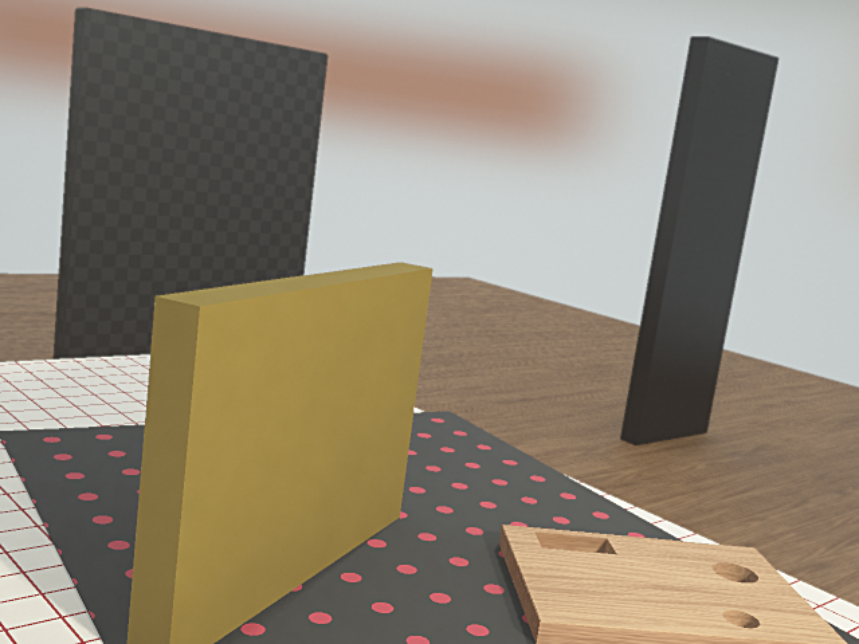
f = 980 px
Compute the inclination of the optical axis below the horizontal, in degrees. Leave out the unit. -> 11
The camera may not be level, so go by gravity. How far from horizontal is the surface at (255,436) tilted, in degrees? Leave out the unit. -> 90
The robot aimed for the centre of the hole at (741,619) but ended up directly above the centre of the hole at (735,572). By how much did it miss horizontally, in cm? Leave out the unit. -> 5.8
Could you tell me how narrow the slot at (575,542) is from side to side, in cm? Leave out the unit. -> 2.2
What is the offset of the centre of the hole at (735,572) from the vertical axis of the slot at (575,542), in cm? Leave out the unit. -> 8.8
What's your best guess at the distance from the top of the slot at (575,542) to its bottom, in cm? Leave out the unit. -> 0.9
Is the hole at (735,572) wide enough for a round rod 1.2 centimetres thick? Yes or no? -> Yes
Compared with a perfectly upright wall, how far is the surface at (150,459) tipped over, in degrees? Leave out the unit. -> 0
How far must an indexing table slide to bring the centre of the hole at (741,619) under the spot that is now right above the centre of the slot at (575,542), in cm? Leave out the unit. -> 10.1
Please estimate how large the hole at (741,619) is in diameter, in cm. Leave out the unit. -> 1.8
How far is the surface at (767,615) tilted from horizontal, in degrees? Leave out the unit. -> 0
